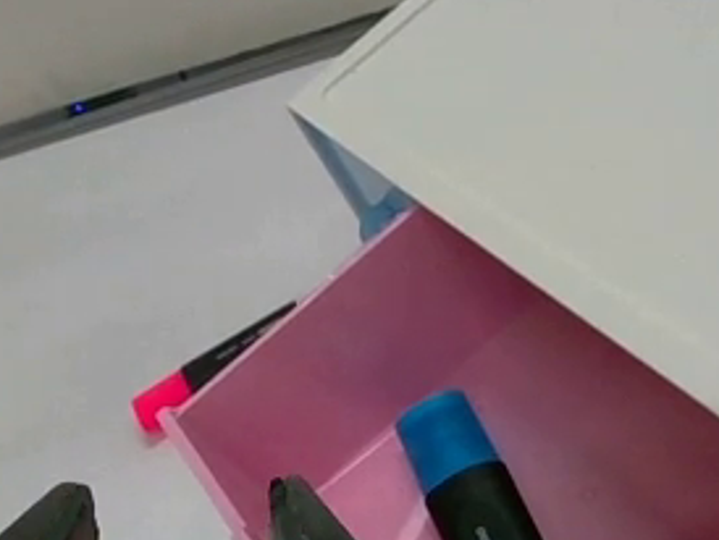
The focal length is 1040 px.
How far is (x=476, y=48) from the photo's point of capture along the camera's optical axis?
1.133ft

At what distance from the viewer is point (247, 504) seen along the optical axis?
29.5 cm

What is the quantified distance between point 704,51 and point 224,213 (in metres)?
0.370

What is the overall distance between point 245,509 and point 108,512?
9.47 inches

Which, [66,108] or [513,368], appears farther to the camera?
[66,108]

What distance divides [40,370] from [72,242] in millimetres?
109

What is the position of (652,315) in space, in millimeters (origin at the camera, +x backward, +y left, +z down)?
(-248, -66, 11)

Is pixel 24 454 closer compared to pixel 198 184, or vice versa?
pixel 24 454

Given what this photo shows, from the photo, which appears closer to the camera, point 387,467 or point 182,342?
point 387,467

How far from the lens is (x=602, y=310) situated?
0.255m

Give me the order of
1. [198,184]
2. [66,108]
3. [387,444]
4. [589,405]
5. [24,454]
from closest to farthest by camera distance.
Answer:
1. [589,405]
2. [387,444]
3. [24,454]
4. [198,184]
5. [66,108]

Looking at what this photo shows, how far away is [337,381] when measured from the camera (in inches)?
13.36

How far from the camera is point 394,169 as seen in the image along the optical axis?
1.052 feet

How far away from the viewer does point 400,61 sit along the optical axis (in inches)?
14.16

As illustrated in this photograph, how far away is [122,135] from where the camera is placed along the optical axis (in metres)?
0.742

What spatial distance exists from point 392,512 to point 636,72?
0.151 metres

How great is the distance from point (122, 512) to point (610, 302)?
321mm

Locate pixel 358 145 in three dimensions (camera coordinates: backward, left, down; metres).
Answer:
(-0.336, 0.001, -0.039)

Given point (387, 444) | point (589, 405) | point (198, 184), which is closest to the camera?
point (589, 405)

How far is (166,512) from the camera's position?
48.7 cm

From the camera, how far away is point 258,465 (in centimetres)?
34.0

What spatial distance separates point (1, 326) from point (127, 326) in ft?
0.367

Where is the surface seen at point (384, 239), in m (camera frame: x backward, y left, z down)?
(-0.324, -0.007, -0.009)
